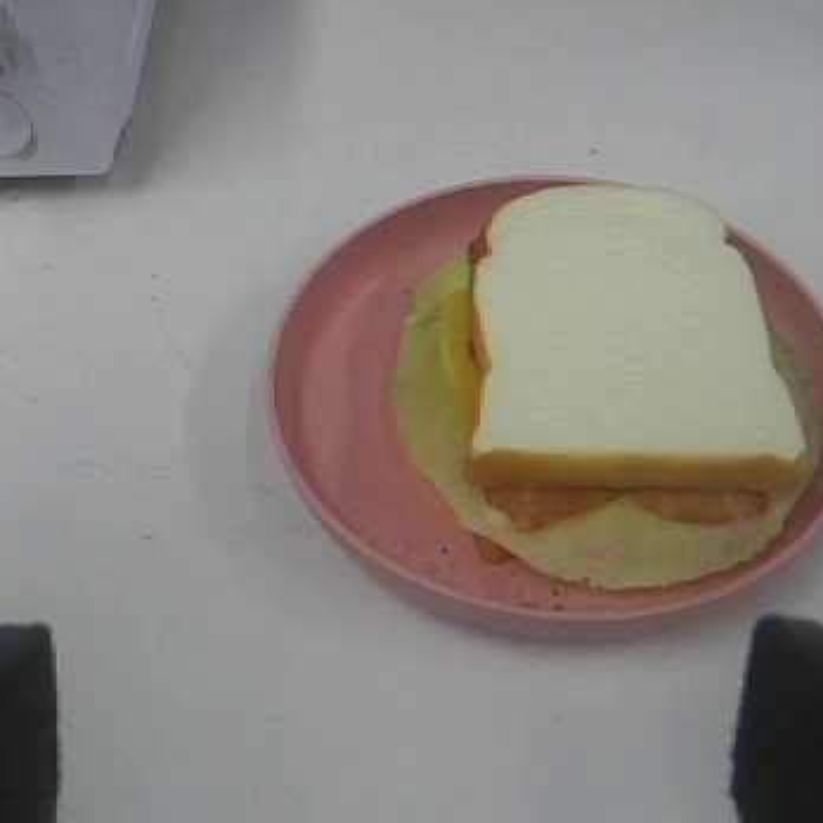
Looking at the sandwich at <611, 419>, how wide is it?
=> 12.9 cm
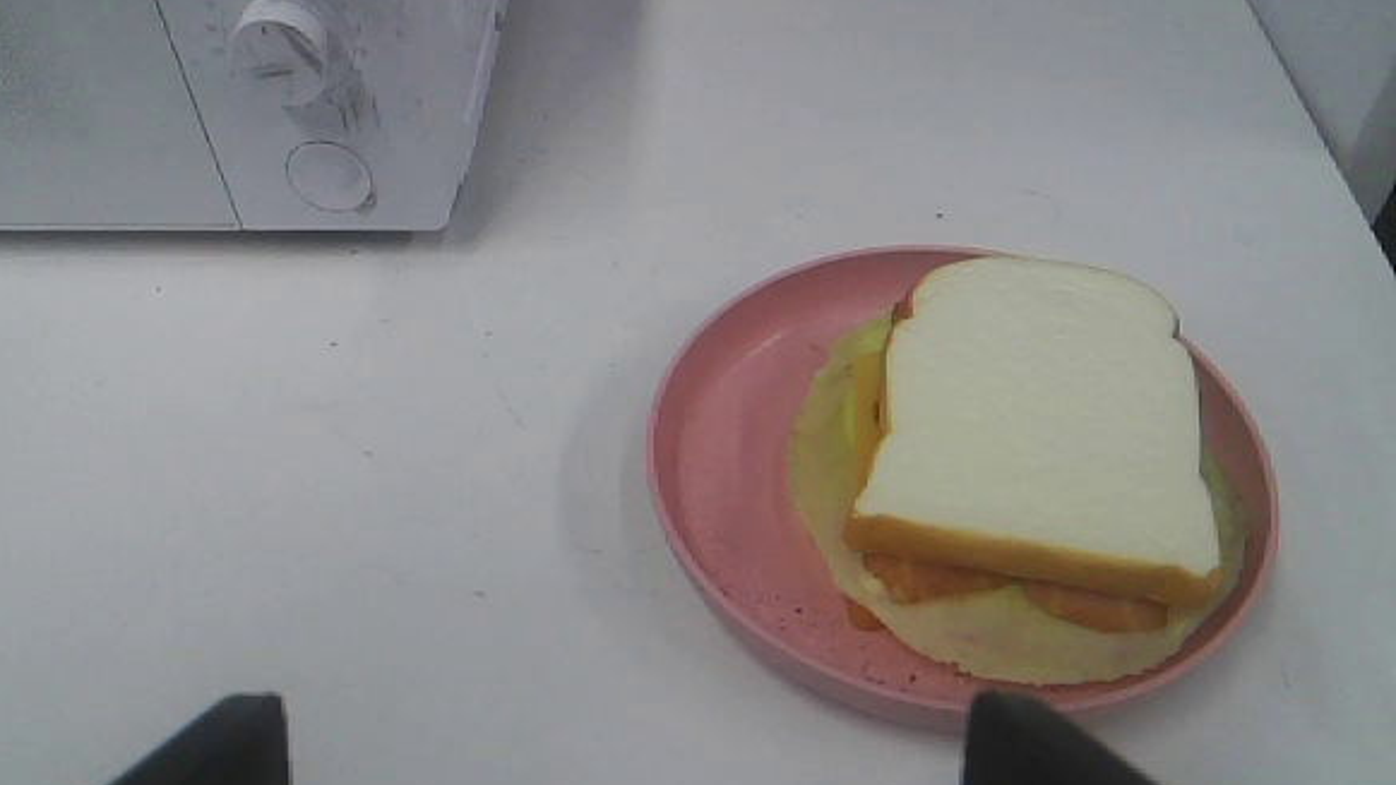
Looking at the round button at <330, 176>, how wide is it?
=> 3.5 cm
